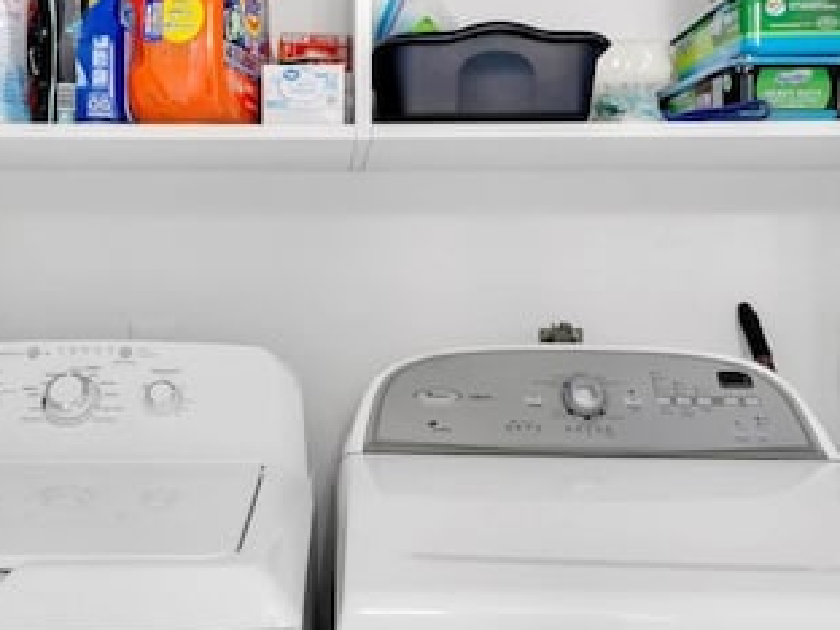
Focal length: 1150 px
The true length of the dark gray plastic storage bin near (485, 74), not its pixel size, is 0.27 m.
